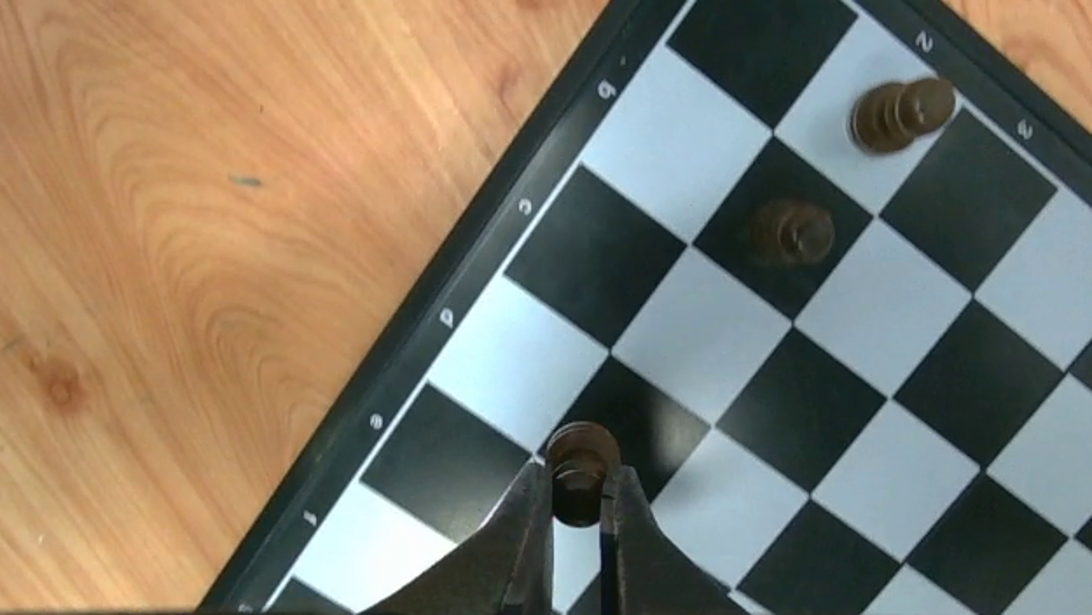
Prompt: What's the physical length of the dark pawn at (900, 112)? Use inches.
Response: It's about 0.9 inches long.

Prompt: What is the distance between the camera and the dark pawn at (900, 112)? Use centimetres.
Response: Somewhere near 15.0 centimetres.

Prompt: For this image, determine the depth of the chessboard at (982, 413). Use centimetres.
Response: It's about 18.8 centimetres away.

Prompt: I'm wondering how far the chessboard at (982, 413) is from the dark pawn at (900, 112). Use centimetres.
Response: 8.1 centimetres

